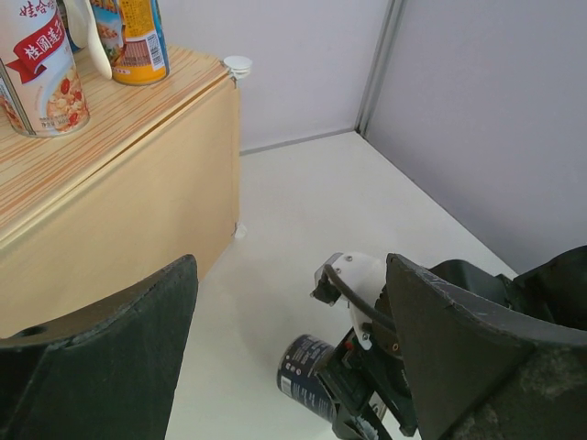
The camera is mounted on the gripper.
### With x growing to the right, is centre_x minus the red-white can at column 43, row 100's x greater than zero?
yes

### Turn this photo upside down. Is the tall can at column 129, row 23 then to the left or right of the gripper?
right

